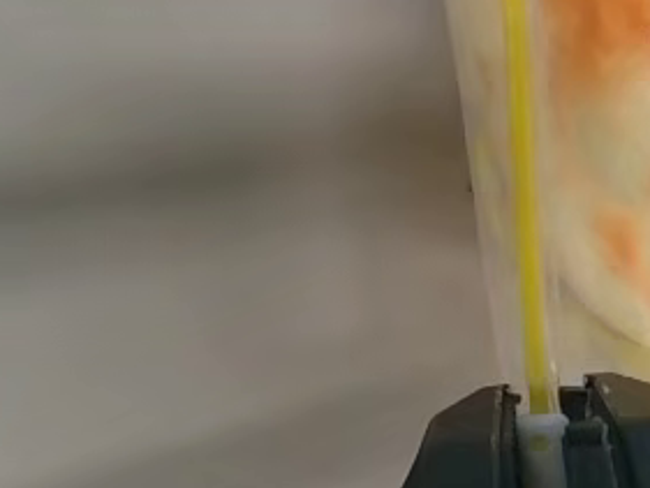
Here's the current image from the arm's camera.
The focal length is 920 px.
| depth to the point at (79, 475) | 12 centimeters. |
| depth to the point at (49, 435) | 12 centimeters. |
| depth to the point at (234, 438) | 13 centimeters. |
